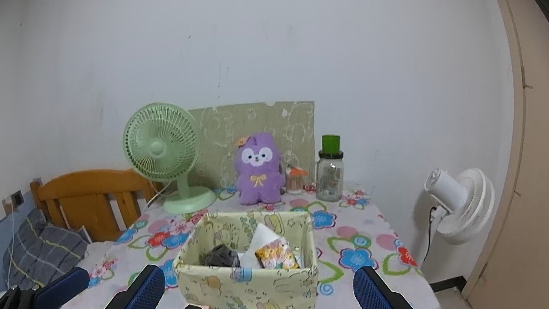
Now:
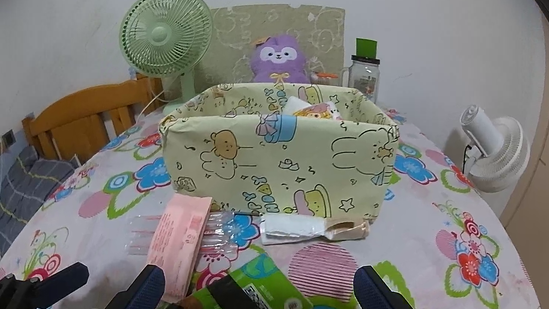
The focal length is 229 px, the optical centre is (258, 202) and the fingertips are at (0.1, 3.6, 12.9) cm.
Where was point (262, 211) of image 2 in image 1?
out of view
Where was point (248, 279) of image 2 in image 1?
out of view
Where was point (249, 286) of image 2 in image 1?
out of view
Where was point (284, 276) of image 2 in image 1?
out of view
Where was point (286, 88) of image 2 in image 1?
[255, 216]
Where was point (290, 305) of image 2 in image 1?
out of view
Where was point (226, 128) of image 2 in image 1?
[213, 274]
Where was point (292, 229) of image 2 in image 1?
out of view
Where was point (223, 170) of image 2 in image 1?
[213, 292]
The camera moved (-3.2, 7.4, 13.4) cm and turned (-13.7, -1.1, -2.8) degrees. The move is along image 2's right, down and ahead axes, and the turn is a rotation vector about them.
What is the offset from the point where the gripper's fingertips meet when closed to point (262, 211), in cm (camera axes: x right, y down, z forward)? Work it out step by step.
In image 1: out of view, so can't triangulate
Depth by eye ~ 20.6 cm
Right of the camera = (x - centre x) * depth / focal length = (262 - 258) * 20.6 / 229 = 0.4 cm
Down from the camera = (y - centre y) * depth / focal length = (211 - 202) * 20.6 / 229 = 0.8 cm
From the fingertips = (right, down, depth) - fingertips = (0.4, 0.8, 20.6) - (0.1, 3.6, 12.9) = (0.3, -2.8, 7.7) cm
Between the fingers? no
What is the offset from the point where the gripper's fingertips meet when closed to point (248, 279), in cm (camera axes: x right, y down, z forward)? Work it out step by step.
In image 1: out of view, so can't triangulate
Depth by eye ~ 13.2 cm
Right of the camera ~ -0.6 cm
Down from the camera ~ 4.6 cm
From the fingertips = (right, down, depth) - fingertips = (-0.6, 4.6, 13.2) - (0.1, 3.6, 12.9) = (-0.7, 1.0, 0.3) cm
Between the fingers? maybe
